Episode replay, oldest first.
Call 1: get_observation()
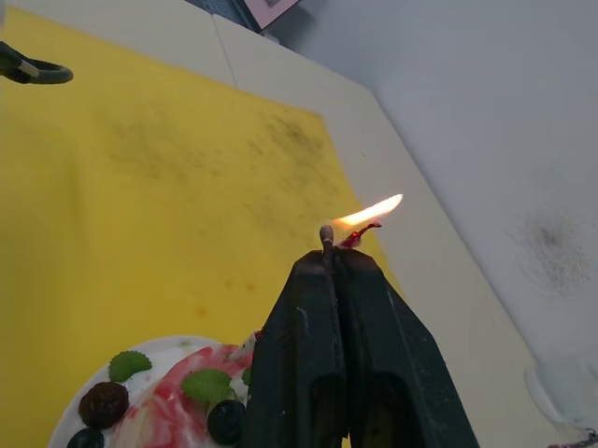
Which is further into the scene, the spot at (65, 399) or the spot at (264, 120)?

the spot at (264, 120)

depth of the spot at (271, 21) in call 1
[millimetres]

875 millimeters

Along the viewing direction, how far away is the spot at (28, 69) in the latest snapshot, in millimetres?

150 millimeters

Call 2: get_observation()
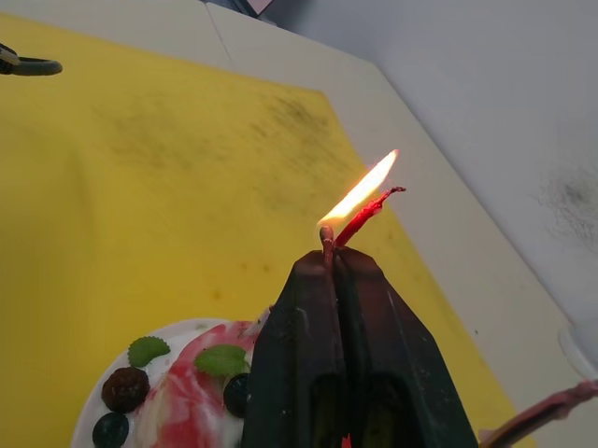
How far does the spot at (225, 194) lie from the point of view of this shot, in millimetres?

294 millimeters

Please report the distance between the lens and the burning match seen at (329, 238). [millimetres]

103 millimeters

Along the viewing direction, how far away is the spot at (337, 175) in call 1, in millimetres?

450 millimeters

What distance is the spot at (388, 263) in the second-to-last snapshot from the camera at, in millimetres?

425 millimeters

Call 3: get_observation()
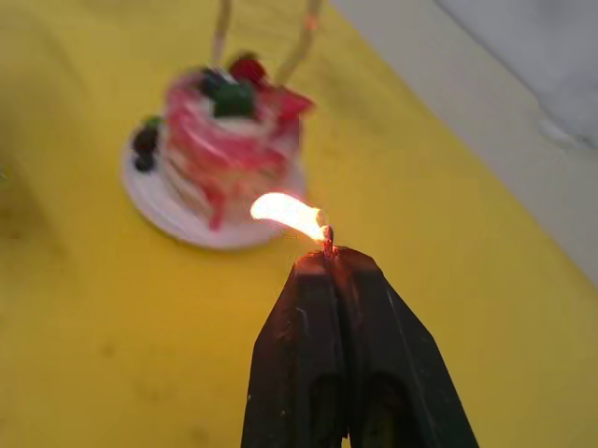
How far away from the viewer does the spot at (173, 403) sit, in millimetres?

180 millimeters

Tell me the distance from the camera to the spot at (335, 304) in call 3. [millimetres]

73 millimeters

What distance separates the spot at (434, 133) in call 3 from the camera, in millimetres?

374 millimeters

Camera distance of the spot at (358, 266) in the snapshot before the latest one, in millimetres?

80 millimeters

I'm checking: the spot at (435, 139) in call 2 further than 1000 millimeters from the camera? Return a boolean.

false

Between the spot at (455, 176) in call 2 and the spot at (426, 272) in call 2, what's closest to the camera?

the spot at (426, 272) in call 2

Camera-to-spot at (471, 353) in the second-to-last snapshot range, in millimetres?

332 millimeters

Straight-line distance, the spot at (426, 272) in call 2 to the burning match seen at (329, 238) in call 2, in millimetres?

297 millimeters

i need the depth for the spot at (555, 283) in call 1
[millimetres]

510 millimeters

